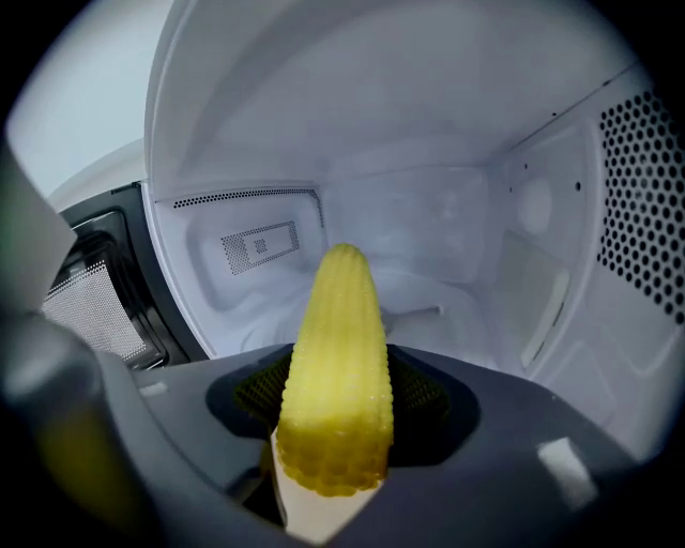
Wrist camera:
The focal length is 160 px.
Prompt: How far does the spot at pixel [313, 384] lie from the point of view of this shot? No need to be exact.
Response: Maybe 61 millimeters.

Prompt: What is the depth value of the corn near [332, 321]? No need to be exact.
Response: The depth is 82 millimeters.

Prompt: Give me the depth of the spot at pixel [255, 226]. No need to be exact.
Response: 221 millimeters or so.

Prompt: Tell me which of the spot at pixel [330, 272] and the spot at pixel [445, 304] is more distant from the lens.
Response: The spot at pixel [445, 304] is more distant.

